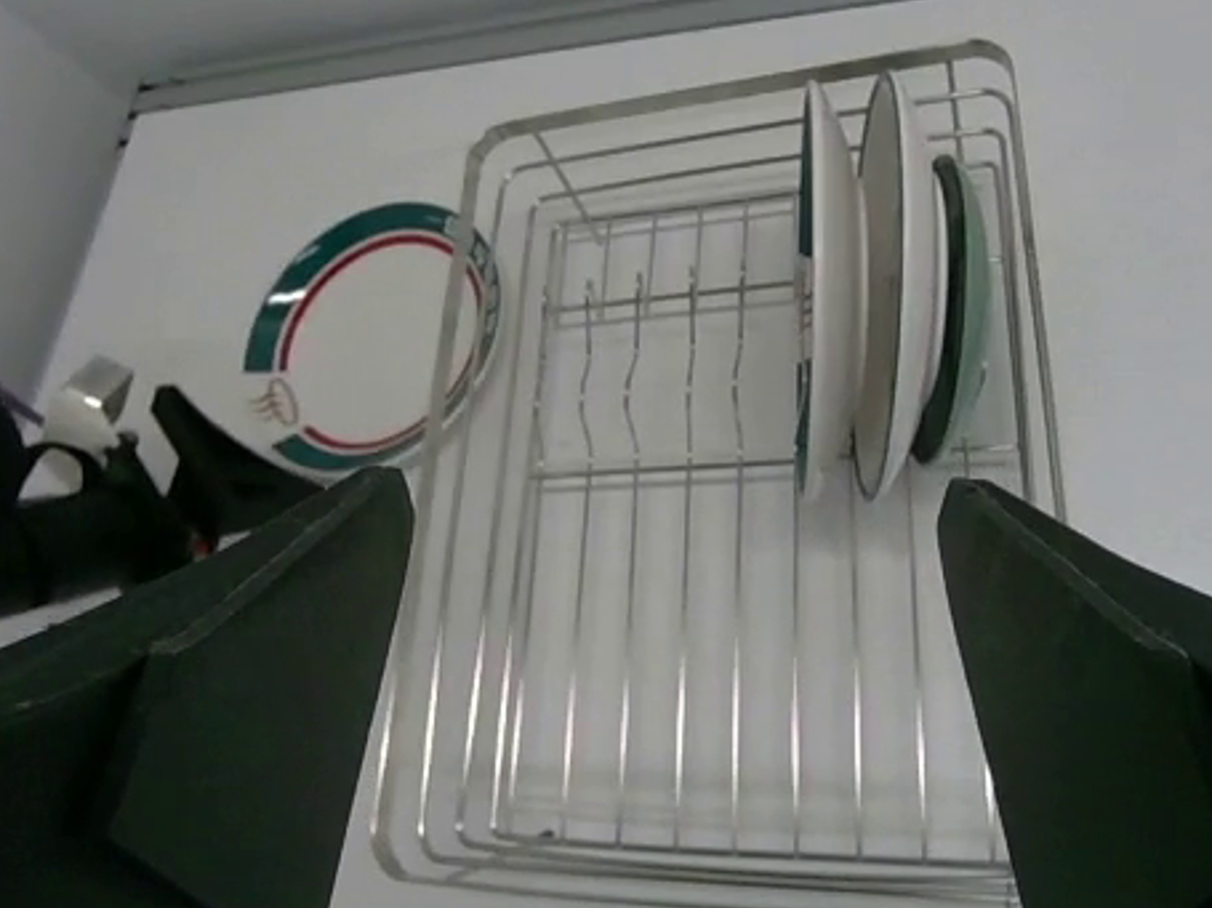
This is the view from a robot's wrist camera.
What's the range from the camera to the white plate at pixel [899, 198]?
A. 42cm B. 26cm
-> A. 42cm
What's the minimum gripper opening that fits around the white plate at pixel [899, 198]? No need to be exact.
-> 3cm.
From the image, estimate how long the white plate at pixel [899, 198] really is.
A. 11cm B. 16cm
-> B. 16cm
